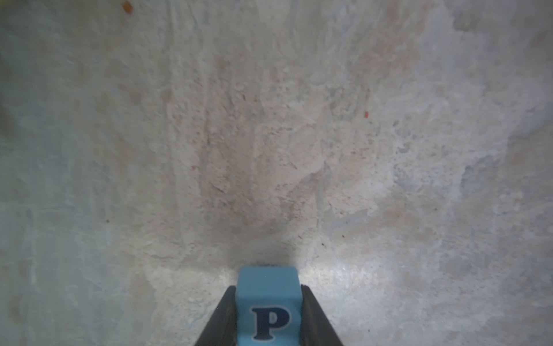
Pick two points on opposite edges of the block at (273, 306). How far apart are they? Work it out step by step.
True size ≈ 2.6 cm
Edge pixels: (236, 306), (301, 306)
Size in pixels = 301 - 236 = 65 px
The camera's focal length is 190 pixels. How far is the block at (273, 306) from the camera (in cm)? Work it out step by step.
Depth = focal length · true size / size in pixels = 190 · 2.6 / 65 = 7.6 cm
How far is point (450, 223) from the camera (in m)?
0.098
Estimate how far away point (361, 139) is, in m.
0.087
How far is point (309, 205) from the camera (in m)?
0.095
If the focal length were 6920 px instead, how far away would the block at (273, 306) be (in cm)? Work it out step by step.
Depth = focal length · true size / size in pixels = 6920 · 2.6 / 65 = 276.8 cm
